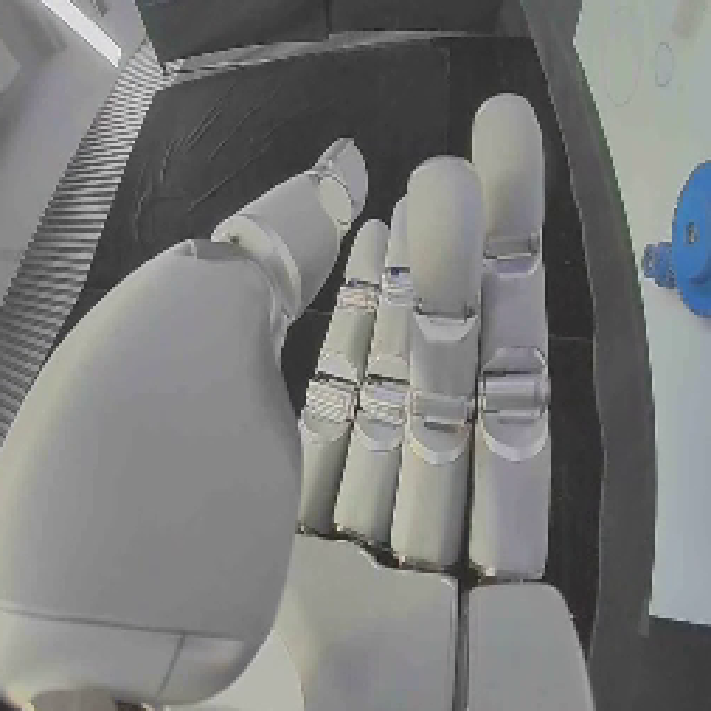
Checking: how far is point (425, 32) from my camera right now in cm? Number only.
106.9

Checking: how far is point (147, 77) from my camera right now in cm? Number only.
139.7

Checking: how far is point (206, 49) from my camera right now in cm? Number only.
116.1

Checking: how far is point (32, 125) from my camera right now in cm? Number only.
130.2

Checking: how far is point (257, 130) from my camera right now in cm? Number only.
105.2

